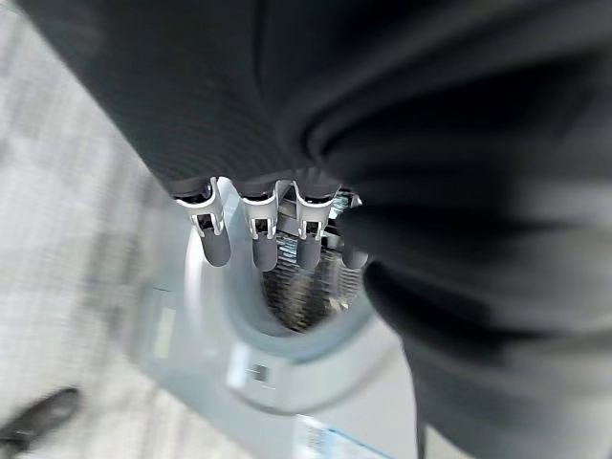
Which one is closer up, the spot at pixel (207, 175) or the spot at pixel (312, 238)?
spot at pixel (207, 175)
Depth-wise, the spot at pixel (336, 120) or the spot at pixel (455, 34): which comes first?
spot at pixel (455, 34)
Find the distance between the spot at pixel (192, 287) and the camera. Use inches. Digits only.
21.4
Is the spot at pixel (257, 252) or is the spot at pixel (207, 194) the farther one from the camera?
spot at pixel (257, 252)
Report the point-to-point distance between the spot at pixel (336, 120) and the spot at pixel (192, 287). Use inches. Digits only.
21.2
The spot at pixel (257, 252) is how far from the spot at pixel (207, 194) (inches)? Digits only.
2.5
Report the point-to-point distance between the spot at pixel (455, 34) and the spot at pixel (312, 238). Use inches. Digits only.
5.4
